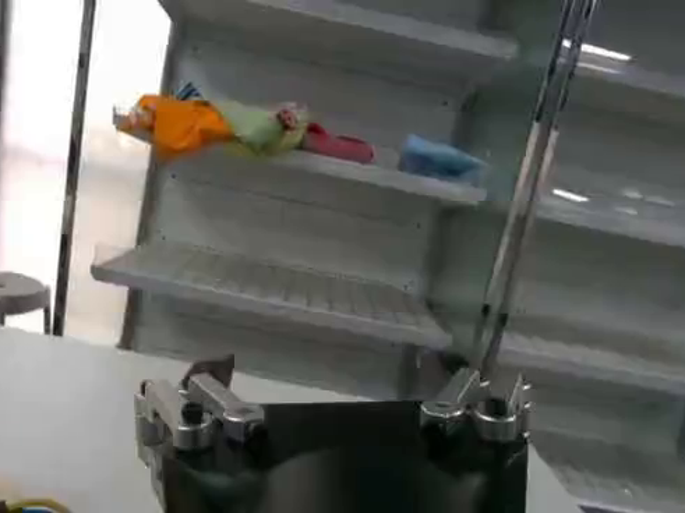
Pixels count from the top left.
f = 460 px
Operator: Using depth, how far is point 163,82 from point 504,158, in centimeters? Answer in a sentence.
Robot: The distance separating point 163,82 and point 504,158 is roughly 100.4 centimeters.
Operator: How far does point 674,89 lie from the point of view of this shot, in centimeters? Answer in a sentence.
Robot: Point 674,89 lies at roughly 111.9 centimeters from the camera.
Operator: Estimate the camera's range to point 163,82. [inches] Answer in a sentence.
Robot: Seen from the camera, point 163,82 lies at a depth of 54.2 inches.
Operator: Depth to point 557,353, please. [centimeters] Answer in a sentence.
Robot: From the lens, point 557,353 is about 118.7 centimeters away.
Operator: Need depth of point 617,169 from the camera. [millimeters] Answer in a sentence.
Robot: Point 617,169 sits 1463 millimeters from the camera.
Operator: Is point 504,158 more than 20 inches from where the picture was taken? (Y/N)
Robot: Y
